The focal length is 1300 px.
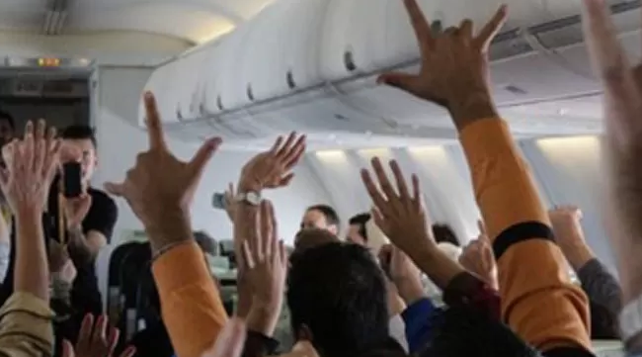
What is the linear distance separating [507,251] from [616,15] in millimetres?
1841

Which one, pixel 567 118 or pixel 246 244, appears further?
pixel 567 118

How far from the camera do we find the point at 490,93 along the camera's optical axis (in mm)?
2492

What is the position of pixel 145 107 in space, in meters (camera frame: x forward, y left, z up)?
(2.75, 0.37, 0.15)

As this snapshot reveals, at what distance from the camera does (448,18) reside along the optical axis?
543 centimetres

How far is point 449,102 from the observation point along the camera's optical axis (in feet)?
8.05

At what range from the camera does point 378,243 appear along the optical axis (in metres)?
10.7

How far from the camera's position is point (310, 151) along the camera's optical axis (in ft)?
49.3

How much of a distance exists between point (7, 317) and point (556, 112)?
12.6 feet

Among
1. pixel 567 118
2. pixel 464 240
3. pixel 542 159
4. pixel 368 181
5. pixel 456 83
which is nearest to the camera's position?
pixel 456 83

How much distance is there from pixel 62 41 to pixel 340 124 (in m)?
6.73

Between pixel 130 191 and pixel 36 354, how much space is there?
130 centimetres

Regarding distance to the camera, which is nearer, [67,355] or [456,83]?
[456,83]

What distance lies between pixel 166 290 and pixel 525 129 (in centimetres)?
574

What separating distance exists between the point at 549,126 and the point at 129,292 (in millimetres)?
3051

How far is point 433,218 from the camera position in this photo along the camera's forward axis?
12853 millimetres

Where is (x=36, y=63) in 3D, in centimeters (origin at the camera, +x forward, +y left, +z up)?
(1465, 319, 128)

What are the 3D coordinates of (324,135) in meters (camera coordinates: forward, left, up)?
(11.31, -0.03, 0.36)

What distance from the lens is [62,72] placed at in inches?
591

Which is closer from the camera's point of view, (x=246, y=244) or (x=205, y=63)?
(x=246, y=244)

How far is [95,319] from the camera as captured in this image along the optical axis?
3.34 meters

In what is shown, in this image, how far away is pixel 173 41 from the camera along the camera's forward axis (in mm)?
15652

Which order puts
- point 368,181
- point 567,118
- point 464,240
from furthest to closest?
1. point 464,240
2. point 567,118
3. point 368,181
